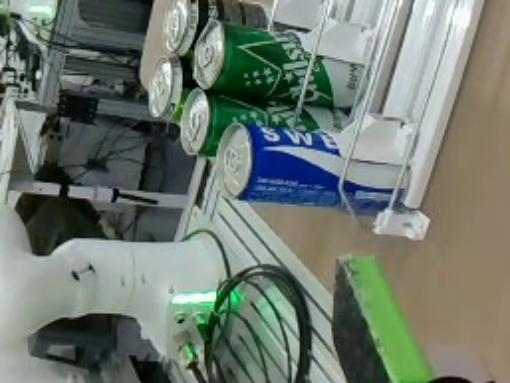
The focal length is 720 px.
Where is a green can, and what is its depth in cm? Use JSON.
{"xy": [253, 64], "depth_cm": 53.1}
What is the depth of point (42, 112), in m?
2.92
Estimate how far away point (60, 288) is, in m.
0.95
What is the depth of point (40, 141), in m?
3.09
